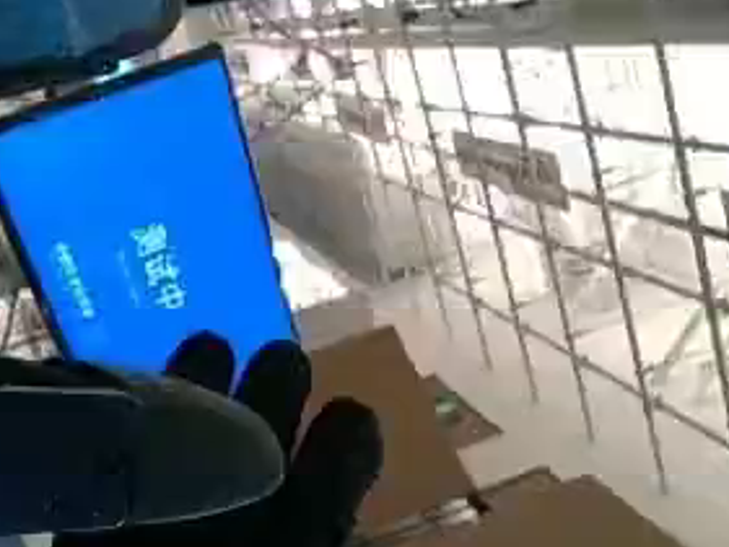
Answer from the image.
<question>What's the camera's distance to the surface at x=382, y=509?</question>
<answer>3.69 m</answer>
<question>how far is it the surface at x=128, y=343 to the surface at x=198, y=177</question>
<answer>0.24 m</answer>
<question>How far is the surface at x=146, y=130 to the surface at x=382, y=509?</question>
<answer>2.69 m</answer>
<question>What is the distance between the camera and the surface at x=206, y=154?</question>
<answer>1.26 m</answer>
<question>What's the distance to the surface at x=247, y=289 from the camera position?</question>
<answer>1.33 m</answer>
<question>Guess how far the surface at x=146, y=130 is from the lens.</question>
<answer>1.22 m</answer>
